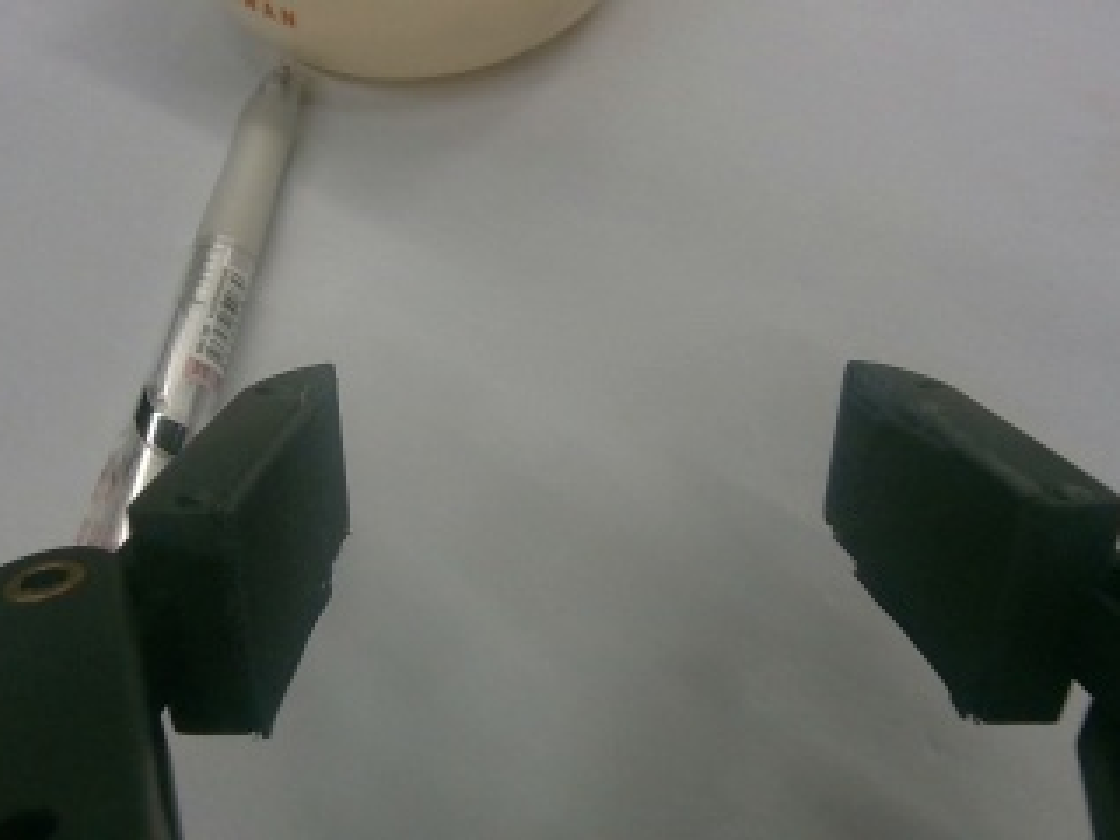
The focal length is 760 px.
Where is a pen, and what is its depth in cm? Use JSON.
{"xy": [183, 390], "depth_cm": 12.9}
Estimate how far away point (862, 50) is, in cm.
17.1
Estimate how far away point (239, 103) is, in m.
0.170
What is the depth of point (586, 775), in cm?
10.7
